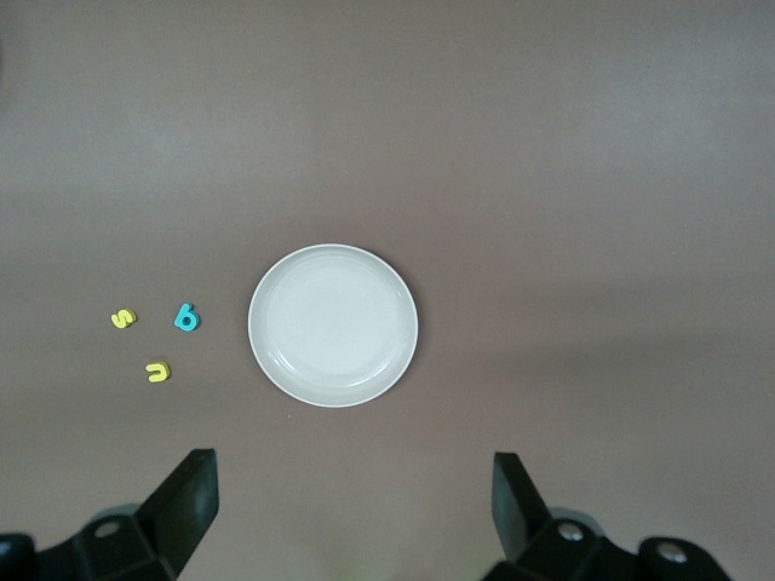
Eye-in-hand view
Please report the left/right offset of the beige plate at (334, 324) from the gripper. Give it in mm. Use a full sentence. To line the gripper up with the beige plate, it needs to move 53 mm to the left.
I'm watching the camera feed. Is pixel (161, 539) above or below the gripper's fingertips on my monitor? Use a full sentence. In the shot, pixel (161, 539) is below the gripper's fingertips.
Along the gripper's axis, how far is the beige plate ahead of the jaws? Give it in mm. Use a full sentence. Moving straight along its axis, the tool tip reaches the level of the beige plate after 405 mm.
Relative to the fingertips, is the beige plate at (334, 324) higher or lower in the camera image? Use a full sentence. The beige plate at (334, 324) is higher in the camera image.
